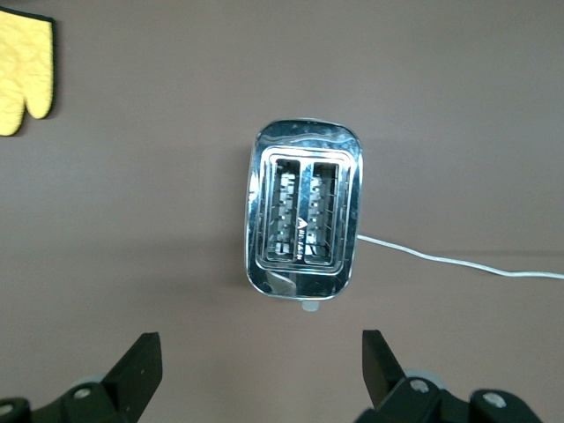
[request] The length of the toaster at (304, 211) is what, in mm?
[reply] 249 millimetres
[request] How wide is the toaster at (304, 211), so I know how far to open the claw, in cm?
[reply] 15.4 centimetres
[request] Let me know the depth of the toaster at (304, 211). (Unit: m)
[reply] 0.467 metres
